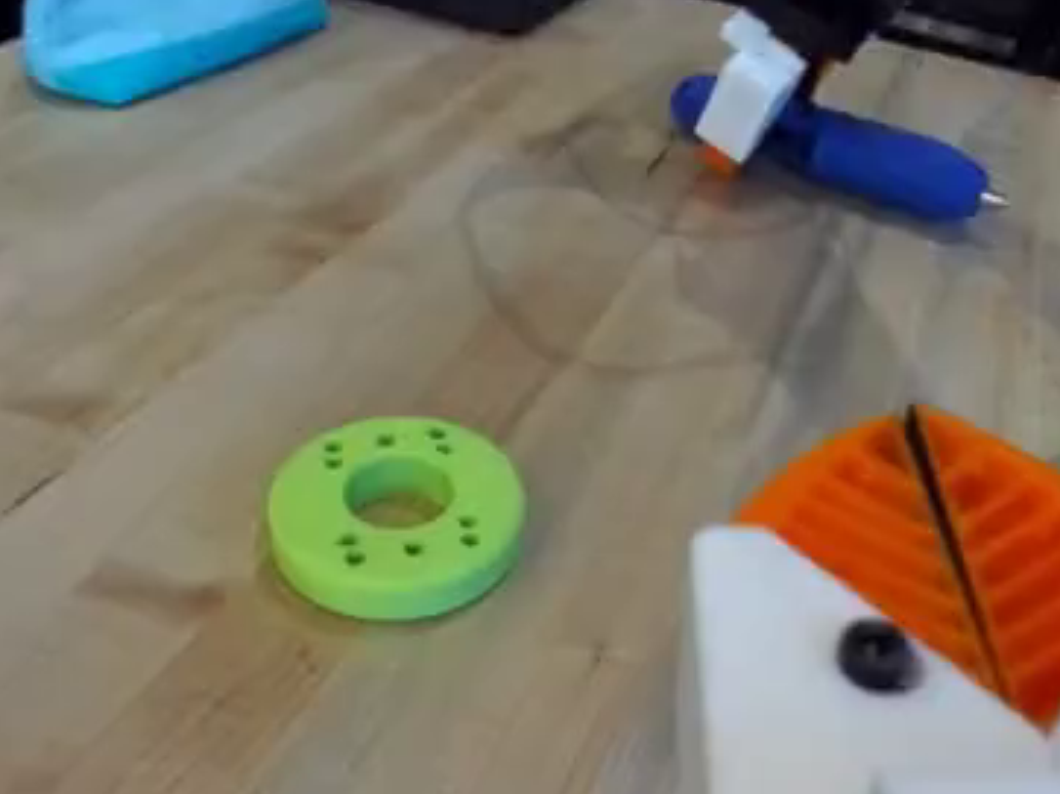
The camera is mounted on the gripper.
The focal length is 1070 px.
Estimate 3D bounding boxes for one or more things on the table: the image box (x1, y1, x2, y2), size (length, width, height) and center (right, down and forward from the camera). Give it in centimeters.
green plastic ring: [266, 416, 527, 621]; [8.4, 8.1, 2.0]; [-4.6, 4.5, 38.3] cm

